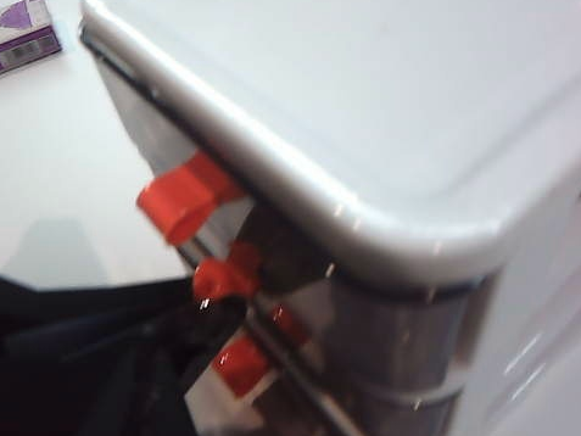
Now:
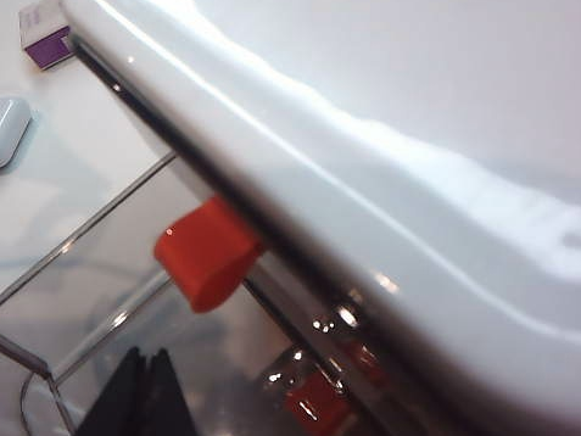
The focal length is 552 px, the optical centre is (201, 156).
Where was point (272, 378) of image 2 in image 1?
hidden
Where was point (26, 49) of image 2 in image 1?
out of view
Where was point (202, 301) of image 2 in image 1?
[174, 233]
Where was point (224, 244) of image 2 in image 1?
[193, 193]
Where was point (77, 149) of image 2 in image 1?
[9, 158]
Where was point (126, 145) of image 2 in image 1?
[59, 157]
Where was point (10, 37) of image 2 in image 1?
out of view
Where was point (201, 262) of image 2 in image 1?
[175, 206]
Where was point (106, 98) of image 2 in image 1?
[41, 113]
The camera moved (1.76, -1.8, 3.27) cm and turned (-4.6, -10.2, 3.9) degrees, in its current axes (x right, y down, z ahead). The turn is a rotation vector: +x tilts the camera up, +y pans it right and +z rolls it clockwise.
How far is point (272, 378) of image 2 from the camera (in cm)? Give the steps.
Match in image 1: hidden, so can't triangulate
Depth ≈ 21.3 cm
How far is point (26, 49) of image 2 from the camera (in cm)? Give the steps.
Match in image 1: out of view, so can't triangulate
Depth ≈ 39.6 cm
